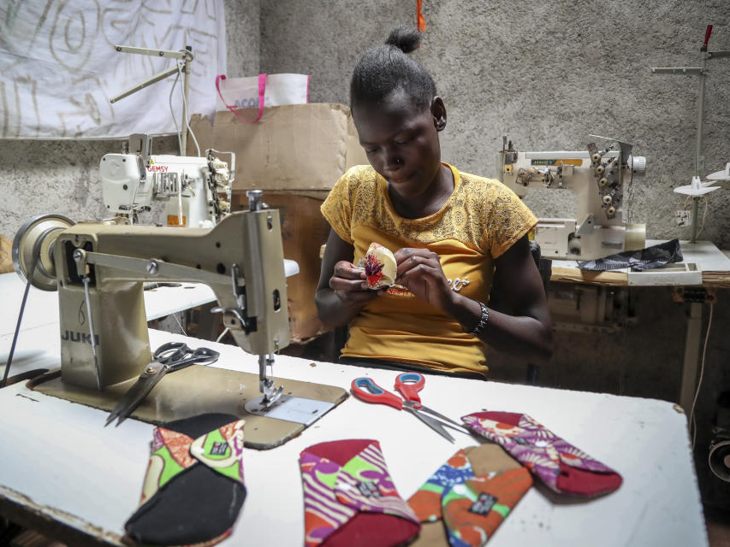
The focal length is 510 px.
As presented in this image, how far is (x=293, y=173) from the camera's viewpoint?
9.06 ft

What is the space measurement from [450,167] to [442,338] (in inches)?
22.0

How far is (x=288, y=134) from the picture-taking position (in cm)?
275

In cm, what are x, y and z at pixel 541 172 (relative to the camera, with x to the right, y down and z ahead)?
(79, -45, 228)

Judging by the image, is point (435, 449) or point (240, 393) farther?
point (240, 393)

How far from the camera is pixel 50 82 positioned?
232cm

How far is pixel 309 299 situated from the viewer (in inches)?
120

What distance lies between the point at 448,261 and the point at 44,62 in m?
2.09

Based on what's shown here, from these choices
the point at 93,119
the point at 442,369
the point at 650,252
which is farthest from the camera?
the point at 93,119

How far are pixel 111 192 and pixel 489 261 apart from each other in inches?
60.3

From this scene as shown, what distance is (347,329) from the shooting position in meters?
1.67

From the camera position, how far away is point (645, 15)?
2.61 meters

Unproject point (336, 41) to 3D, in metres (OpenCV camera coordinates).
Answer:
(-0.19, -1.57, 3.44)

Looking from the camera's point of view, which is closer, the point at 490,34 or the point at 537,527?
the point at 537,527

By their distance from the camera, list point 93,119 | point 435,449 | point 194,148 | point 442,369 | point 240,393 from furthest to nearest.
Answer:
point 194,148 > point 93,119 > point 442,369 > point 240,393 > point 435,449

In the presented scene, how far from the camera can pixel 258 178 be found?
112 inches

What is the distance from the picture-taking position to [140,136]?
211 cm

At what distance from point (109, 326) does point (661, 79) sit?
2.81m

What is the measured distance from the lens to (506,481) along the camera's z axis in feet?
2.29

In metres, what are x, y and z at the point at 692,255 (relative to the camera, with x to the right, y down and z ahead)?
(1.45, -0.08, 2.27)

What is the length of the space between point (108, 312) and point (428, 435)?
689mm

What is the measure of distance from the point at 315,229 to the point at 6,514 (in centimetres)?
239
